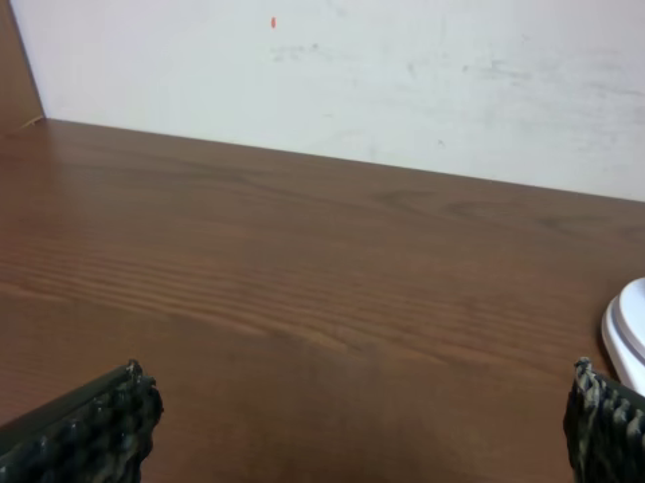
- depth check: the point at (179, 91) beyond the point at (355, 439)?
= yes
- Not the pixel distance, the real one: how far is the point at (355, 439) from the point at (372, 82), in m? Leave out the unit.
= 0.446
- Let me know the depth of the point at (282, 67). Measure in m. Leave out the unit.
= 0.580
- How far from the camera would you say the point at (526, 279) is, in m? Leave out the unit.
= 0.401
